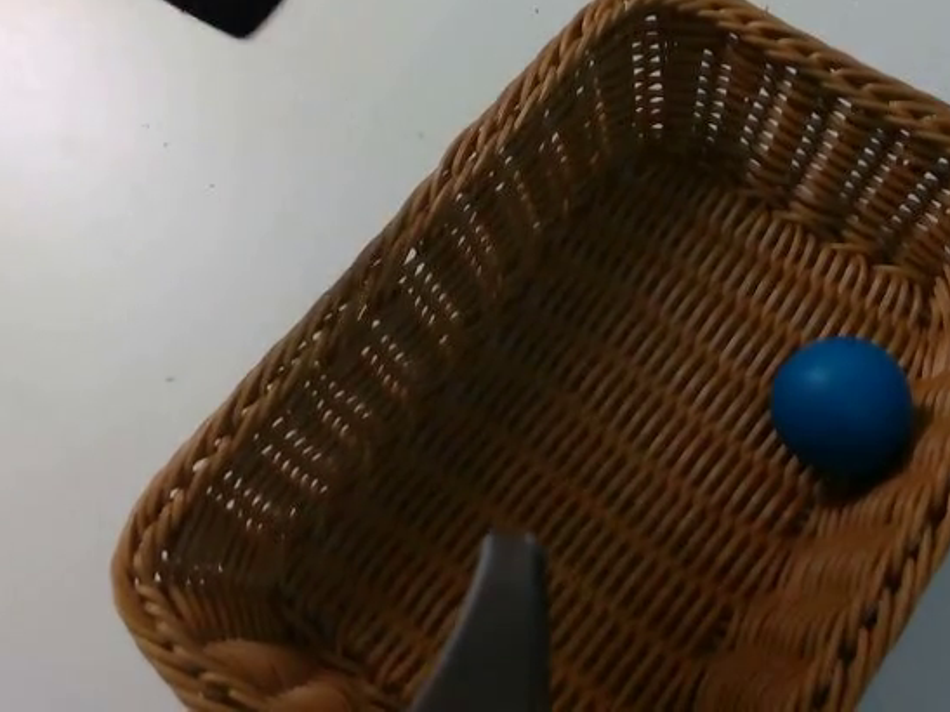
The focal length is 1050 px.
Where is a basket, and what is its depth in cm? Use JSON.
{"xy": [419, 402], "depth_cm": 38.8}
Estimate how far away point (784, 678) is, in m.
0.301
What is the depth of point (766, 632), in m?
0.334
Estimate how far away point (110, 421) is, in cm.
40.4
